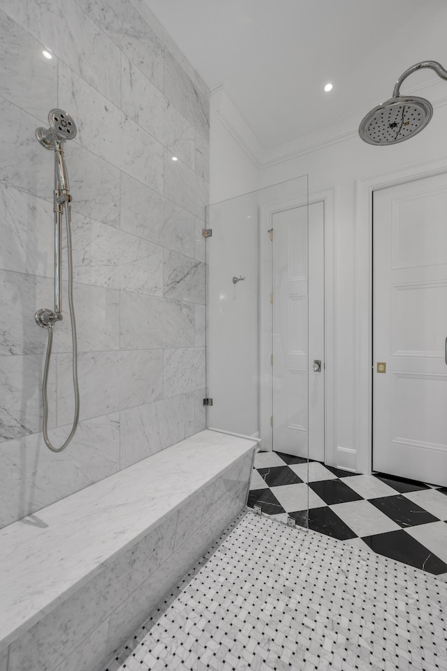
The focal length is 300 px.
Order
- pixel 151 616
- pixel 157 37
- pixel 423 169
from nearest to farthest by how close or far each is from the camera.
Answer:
pixel 151 616, pixel 157 37, pixel 423 169

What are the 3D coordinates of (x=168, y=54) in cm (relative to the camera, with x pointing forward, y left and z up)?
(178, 33, 168)

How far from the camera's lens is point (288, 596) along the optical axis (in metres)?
1.28

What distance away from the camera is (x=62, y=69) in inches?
47.3

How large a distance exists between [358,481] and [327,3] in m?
3.01

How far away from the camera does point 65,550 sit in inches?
35.1

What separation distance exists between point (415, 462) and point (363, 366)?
0.81 m

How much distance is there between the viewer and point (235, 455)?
158 cm

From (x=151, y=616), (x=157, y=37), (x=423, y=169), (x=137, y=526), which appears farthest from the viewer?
(x=423, y=169)

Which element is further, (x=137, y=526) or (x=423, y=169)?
(x=423, y=169)

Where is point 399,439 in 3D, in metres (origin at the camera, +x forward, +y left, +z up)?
(2.34, -1.38, -0.81)

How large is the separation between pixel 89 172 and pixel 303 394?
1611mm

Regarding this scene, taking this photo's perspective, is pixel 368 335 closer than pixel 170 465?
No

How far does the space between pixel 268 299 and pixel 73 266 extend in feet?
3.72

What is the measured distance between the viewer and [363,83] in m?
2.11

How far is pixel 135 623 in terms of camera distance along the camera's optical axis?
1.12 metres

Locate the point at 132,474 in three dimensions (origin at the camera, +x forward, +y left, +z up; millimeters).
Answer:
(1394, 427, -652)

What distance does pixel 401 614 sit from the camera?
120cm

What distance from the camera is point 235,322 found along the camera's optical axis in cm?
206

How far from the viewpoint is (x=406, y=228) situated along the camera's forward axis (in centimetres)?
229

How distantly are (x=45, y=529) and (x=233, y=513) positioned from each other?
1.12 metres

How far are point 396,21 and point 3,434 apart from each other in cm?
281

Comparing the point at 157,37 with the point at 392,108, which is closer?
the point at 392,108
